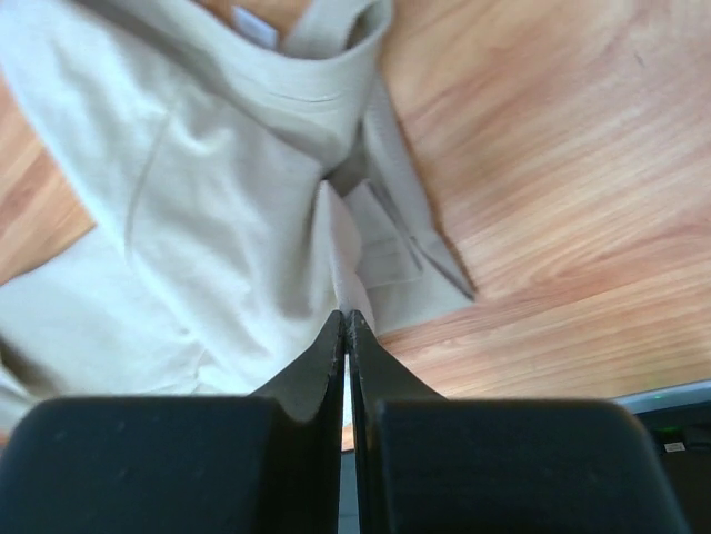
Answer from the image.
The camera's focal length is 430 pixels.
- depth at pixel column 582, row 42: 15.1 cm
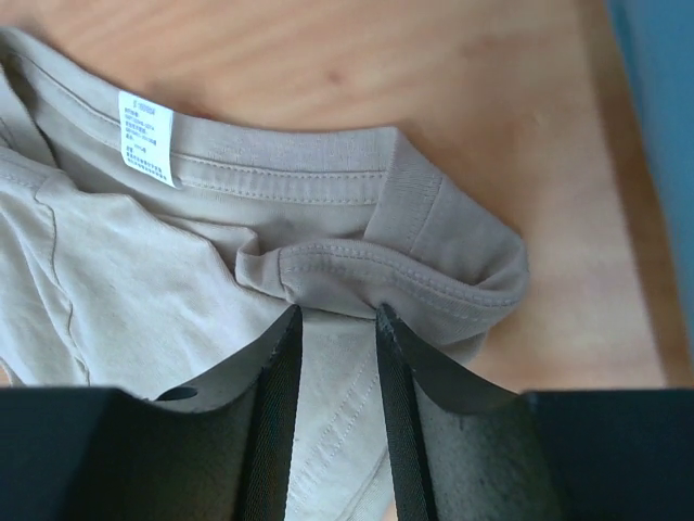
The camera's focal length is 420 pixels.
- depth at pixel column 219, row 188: 15.9 cm
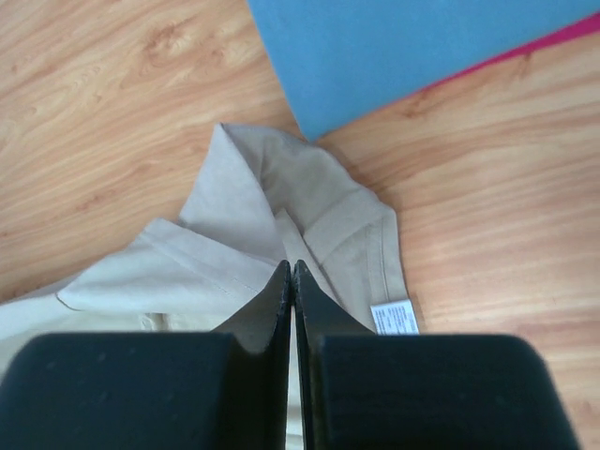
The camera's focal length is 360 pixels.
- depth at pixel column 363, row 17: 22.6 cm
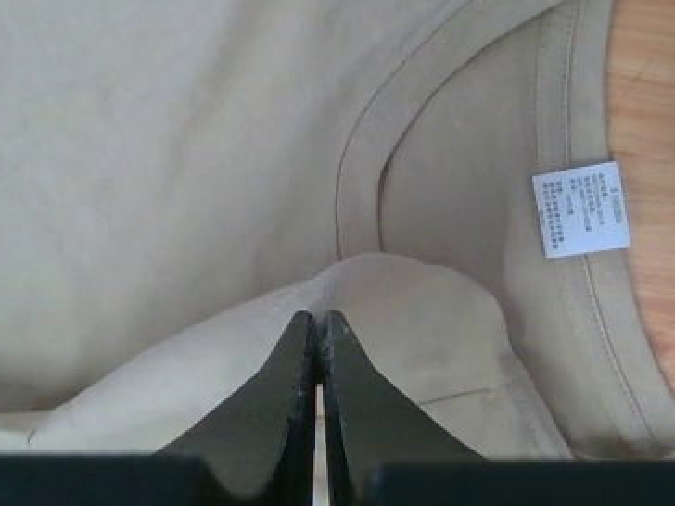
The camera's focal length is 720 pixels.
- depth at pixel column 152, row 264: 32.0 cm
